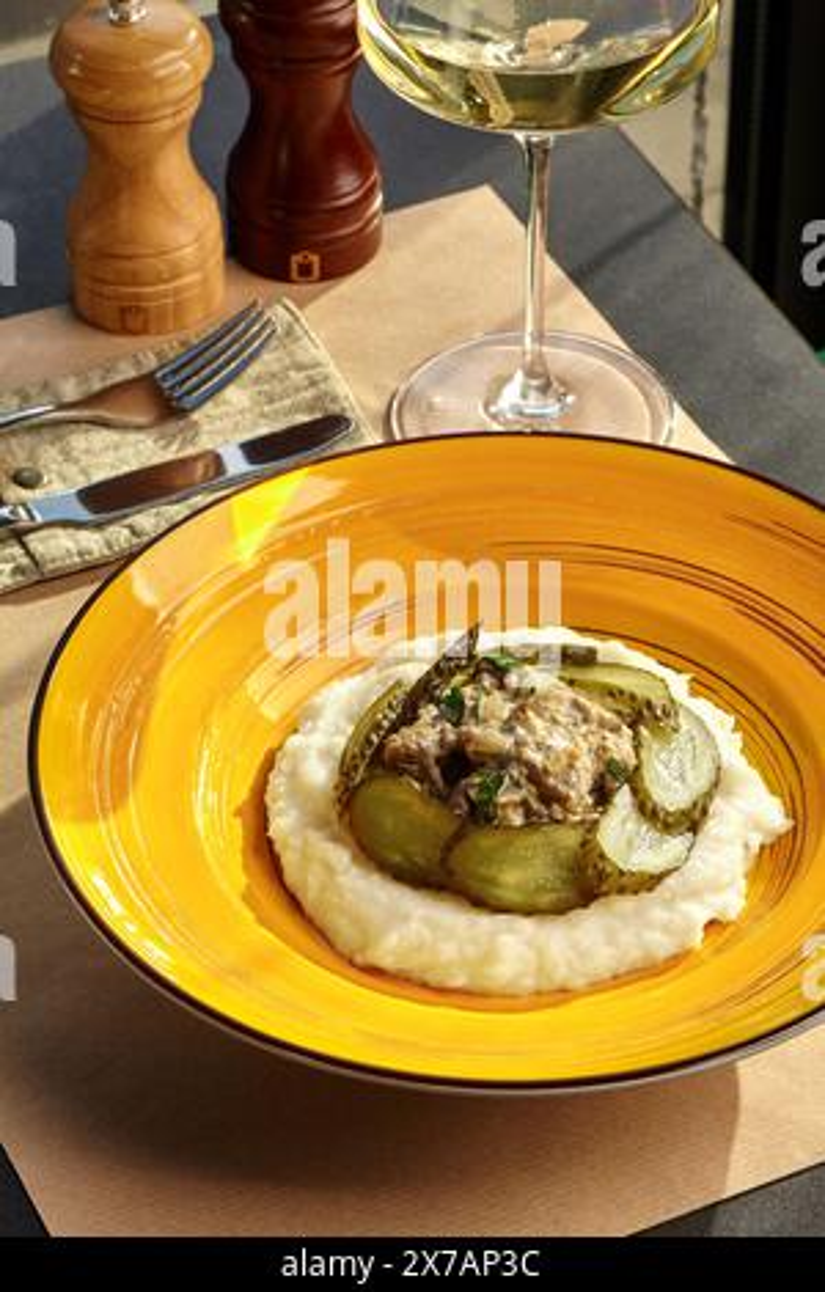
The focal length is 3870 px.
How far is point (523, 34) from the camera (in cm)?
116.8
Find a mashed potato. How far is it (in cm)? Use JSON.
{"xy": [488, 933], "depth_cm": 99.6}
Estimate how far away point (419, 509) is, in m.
1.127
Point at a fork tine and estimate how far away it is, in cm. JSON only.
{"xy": [224, 372], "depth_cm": 122.5}
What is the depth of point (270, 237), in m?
1.278
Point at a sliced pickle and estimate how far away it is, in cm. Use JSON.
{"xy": [521, 867], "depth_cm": 100.2}
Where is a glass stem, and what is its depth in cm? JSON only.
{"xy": [534, 369], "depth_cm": 123.1}
